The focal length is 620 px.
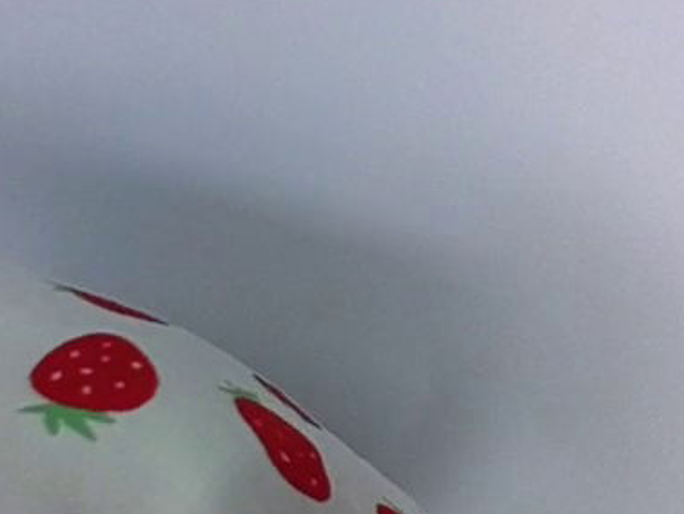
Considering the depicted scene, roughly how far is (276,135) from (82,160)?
147mm

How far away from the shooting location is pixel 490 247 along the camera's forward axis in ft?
1.008

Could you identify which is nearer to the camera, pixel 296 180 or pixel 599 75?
pixel 599 75

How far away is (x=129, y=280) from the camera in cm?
41.5

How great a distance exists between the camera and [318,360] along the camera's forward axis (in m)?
0.384

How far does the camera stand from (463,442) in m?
0.369

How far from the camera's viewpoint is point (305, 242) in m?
0.348

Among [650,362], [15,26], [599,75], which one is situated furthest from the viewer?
[15,26]

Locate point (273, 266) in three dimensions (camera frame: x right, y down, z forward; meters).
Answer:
(-0.040, 0.005, 0.364)

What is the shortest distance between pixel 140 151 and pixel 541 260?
0.237 meters

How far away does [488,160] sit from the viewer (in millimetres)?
287

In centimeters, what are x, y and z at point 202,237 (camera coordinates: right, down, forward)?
(-8.5, -1.3, 37.4)

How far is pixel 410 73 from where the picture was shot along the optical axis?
282 mm

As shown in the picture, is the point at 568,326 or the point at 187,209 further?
the point at 187,209

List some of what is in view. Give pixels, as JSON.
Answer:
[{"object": "cloth", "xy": [68, 485]}]

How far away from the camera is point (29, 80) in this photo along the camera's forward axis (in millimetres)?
367

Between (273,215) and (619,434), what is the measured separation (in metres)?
0.234

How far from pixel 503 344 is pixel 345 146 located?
134 millimetres
